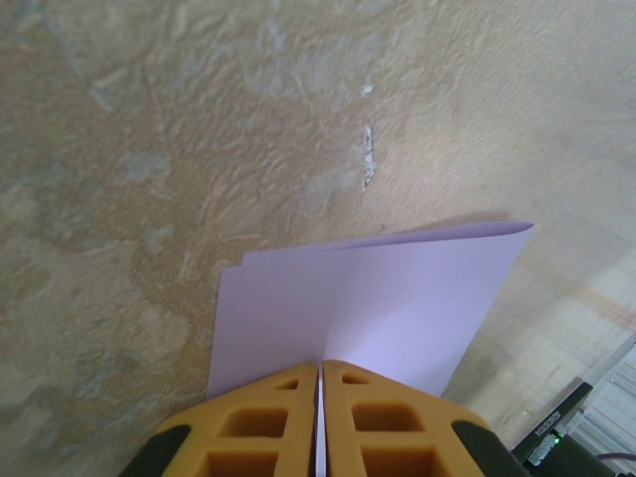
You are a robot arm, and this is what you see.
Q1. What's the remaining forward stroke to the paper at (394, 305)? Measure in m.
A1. 0.011 meters.

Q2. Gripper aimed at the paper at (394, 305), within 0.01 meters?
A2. No.

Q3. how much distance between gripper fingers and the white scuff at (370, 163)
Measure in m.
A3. 0.054 meters.

